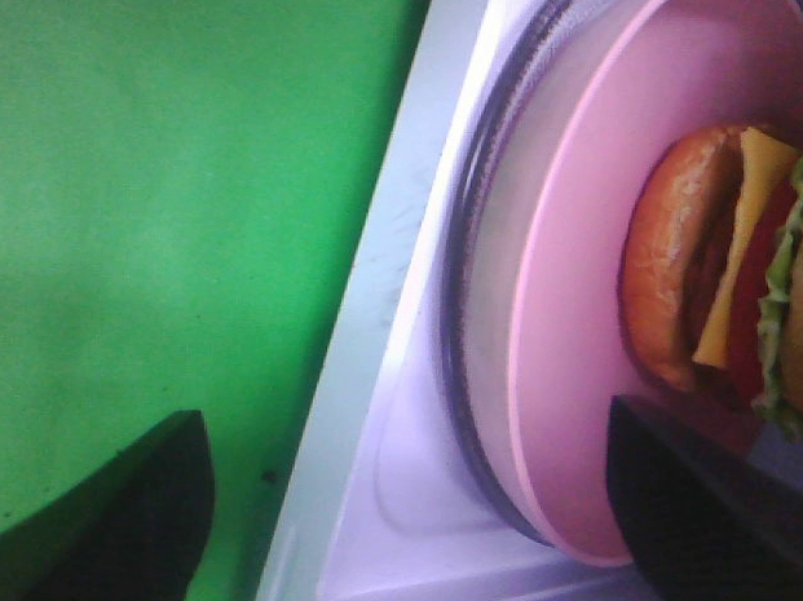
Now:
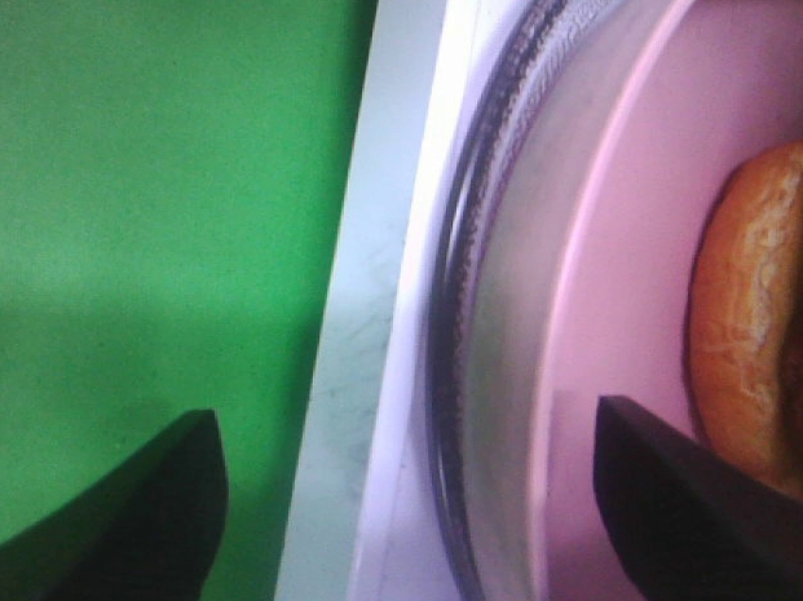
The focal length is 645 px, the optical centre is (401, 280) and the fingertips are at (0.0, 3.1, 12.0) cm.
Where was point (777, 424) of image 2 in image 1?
[678, 320]
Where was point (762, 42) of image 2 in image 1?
[706, 50]
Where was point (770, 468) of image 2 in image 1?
[670, 353]
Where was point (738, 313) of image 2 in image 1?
[660, 238]
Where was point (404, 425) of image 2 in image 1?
[428, 274]
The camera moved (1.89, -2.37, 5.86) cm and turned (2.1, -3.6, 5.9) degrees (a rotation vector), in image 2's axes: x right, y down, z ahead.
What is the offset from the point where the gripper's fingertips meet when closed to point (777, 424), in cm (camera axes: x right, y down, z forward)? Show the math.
Match in image 1: (678, 320)
Lens distortion: small
Without the rotation = (678, 320) rotated by (-2.1, 3.6, -5.9) degrees = (732, 314)
Parallax in y = 314 - 424 = -110 px
Pixels from centre = 314 - 280 = 34 px
Depth = (focal length * move down - pixels from centre * move ahead) / parallax = (645 * (-2.37) - 34 * 5.86) / (-110) = (-1528.65 - 199.24) / (-110) = -1727.89 / (-110) = 15.7 cm
Right of the camera ≈ 9.0 cm
Down from the camera ≈ 3.5 cm
From the fingertips = (right, down, depth) - fingertips = (9.0, 3.5, 15.7) - (0.0, 3.1, 12.0) = (9.0, 0.4, 3.7) cm
If I closed now, would that point be between the fingertips? no
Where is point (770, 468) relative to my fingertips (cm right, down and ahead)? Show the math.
Match in image 1: (670, 353)
Lens distortion: small
Without the rotation = (670, 353) rotated by (-2.1, 3.6, -5.9) degrees = (728, 348)
Parallax in y = 348 - 468 = -120 px
Pixels from centre = 348 - 280 = 68 px
Depth = (focal length * move down - pixels from centre * move ahead) / parallax = (645 * (-2.37) - 68 * 5.86) / (-120) = (-1528.65 - 398.48) / (-120) = -1927.13 / (-120) = 16.1 cm
Right of the camera = (x - centre x) * depth / focal length = (770 - 401) * 16.1 / 645 = 9.2 cm
Down from the camera = (y - centre y) * depth / focal length = (468 - 280) * 16.1 / 645 = 4.7 cm
From the fingertips = (right, down, depth) - fingertips = (9.2, 4.7, 16.1) - (0.0, 3.1, 12.0) = (9.2, 1.6, 4.1) cm
If I closed now, would that point be between the fingertips? no
